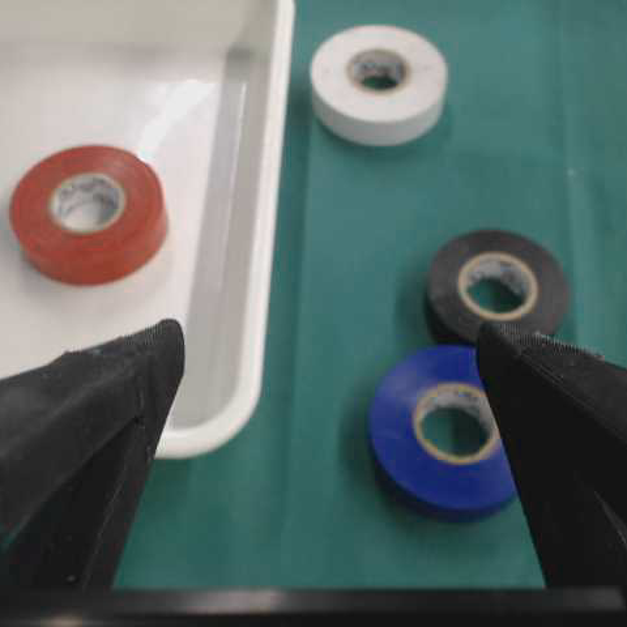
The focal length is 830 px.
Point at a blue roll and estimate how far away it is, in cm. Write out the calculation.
Pixel: (447, 486)
Edge pixels: (410, 356), (458, 519)
Span in the image = sqrt((458 - 410)**2 + (519 - 356)**2) = 170 px
Actual span ~ 7.3 cm
Depth = focal length * actual span / span in the image = 830 * 7.3 / 170 = 35.6 cm
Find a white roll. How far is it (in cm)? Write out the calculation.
Pixel: (378, 77)
Edge pixels: (312, 85), (446, 85)
Span in the image = 446 - 312 = 134 px
Actual span ~ 7.4 cm
Depth = focal length * actual span / span in the image = 830 * 7.4 / 134 = 45.8 cm
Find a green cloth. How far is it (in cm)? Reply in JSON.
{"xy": [592, 133], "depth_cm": 46.8}
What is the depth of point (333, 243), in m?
0.426
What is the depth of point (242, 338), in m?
0.351
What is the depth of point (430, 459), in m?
0.344
